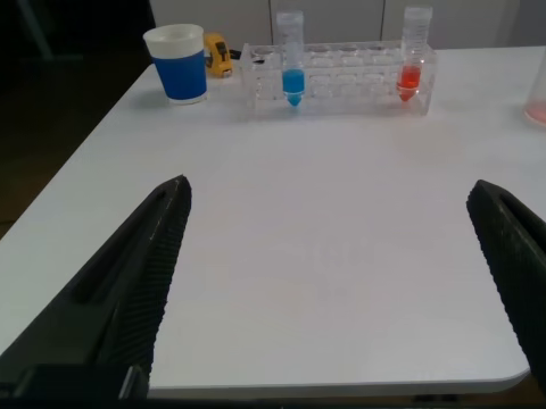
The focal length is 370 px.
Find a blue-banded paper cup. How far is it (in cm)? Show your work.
Pixel: (173, 41)
Endpoints: (172, 25), (177, 102)
Size in pixels = sqrt((177 - 172)^2 + (102 - 25)^2) = 77 px
True size: about 10.5 cm
Distance = focal length * true size / size in pixels = 370 * 10.5 / 77 = 50.5 cm
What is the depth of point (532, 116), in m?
0.445
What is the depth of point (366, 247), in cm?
29.9
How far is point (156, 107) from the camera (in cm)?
51.8
